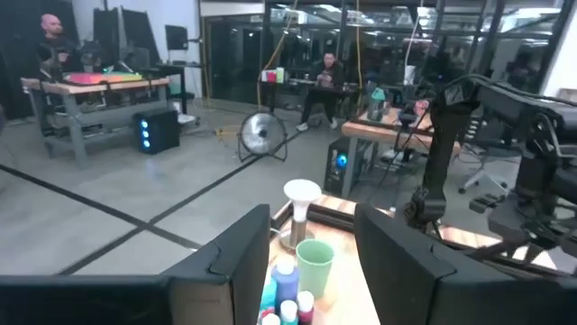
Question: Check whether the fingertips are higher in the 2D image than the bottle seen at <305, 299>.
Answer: yes

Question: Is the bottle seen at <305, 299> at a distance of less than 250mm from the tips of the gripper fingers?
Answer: no

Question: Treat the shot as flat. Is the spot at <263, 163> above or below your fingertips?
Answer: above

